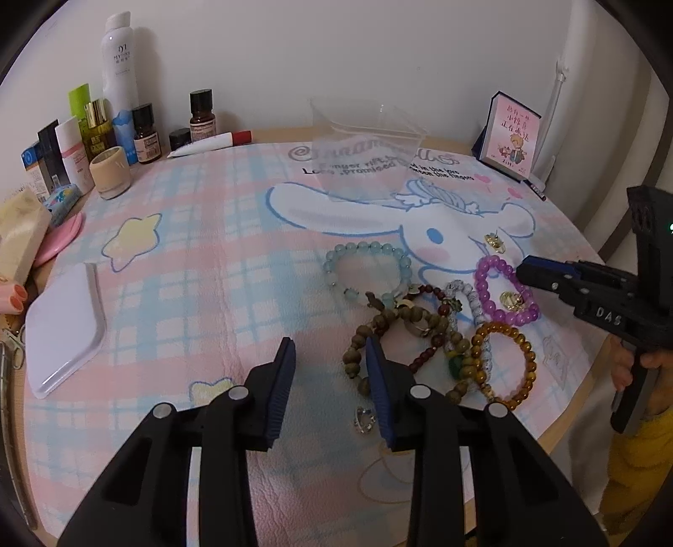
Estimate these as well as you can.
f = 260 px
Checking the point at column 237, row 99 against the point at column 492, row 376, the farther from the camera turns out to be the point at column 237, row 99.
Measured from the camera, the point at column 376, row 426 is 113 mm away.
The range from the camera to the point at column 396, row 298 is 162 mm.
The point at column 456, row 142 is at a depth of 467 mm.
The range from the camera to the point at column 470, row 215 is 255 mm.
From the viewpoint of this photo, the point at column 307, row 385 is 123 mm away.
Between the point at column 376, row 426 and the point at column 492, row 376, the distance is 86 mm.
